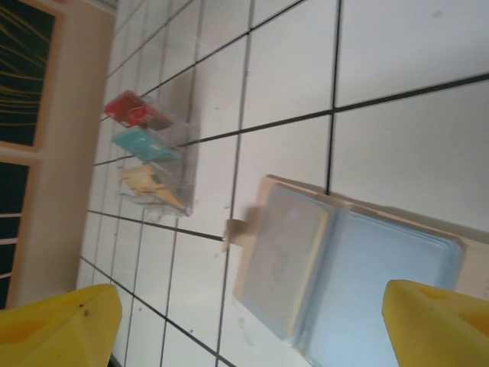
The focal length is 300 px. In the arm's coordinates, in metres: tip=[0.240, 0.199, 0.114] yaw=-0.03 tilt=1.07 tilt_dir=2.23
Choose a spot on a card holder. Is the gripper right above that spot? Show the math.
Card holder: pixel (359, 260)
Spot straight below the gripper: (399, 285)
Error right in the picture ~ -0.016 m
Error up in the picture ~ 0.014 m
Picture right, in the arm's axes = (cos(yaw), sin(yaw)) = (cos(-0.03), sin(-0.03)) = (1.000, -0.030)
Picture up, in the arm's axes = (-sin(yaw), cos(yaw)) = (0.030, 1.000)
Move = error right * picture right + error up * picture up = -0.016 * (1.000, -0.030) + 0.014 * (0.030, 1.000) = (-0.016, 0.014) m
Target = tip + move = (0.240, 0.199) + (-0.016, 0.014) = (0.224, 0.213) m
Length of the move = sqrt((-0.016)**2 + 0.014**2) = 0.021 m
Lined up (within 0.02 m)? 0.021 >= 0.02, so no
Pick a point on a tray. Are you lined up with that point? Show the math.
Tray: pixel (158, 170)
Spot straight below the gripper: (399, 285)
Error right in the picture ~ -0.200 m
Error up in the picture ~ 0.108 m
Picture right, in the arm's axes = (cos(yaw), sin(yaw)) = (cos(-0.03), sin(-0.03)) = (1.000, -0.030)
Picture up, in the arm's axes = (-sin(yaw), cos(yaw)) = (0.030, 1.000)
Move = error right * picture right + error up * picture up = -0.200 * (1.000, -0.030) + 0.108 * (0.030, 1.000) = (-0.197, 0.114) m
Target = tip + move = (0.240, 0.199) + (-0.197, 0.114) = (0.043, 0.313) m
Length of the move = sqrt((-0.197)**2 + 0.114**2) = 0.228 m
Lined up (within 0.02 m)? 0.228 >= 0.02, so no
